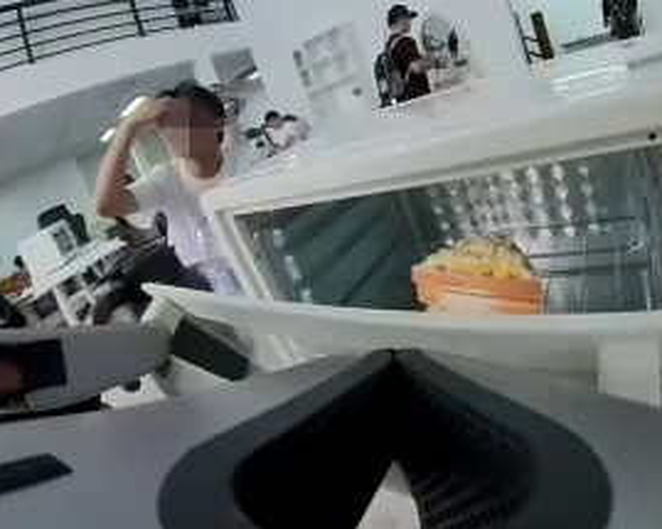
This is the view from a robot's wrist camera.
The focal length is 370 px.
- Tell me which of the surface at (262,281) and the surface at (466,35) sits nearer to the lens.
- The surface at (262,281).
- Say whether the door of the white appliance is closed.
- No, the door is open.
- How far off is the surface at (358,89) from whoever took this picture?
- Roughly 386.7 cm.
- Measured from the camera, is the point at (609,190) farther than the surface at (92,343)?
- Yes.
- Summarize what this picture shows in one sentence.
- A gripper's camera looks toward an open white toaster oven holding an orange item with a yellowish topping, with several people in a bright room behind it.
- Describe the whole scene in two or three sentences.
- A gray and black gripper is in the foreground, facing an open white oven-like appliance with a wire rack and an orange item with a yellowish, crumbly-looking top inside. Behind it, a person in a white shirt with a blurred face raises an arm to their head, and a person in a dark cap with a backpack stands farther back. The room is bright with white walls, desks and a black railing above, and the view is tilted.
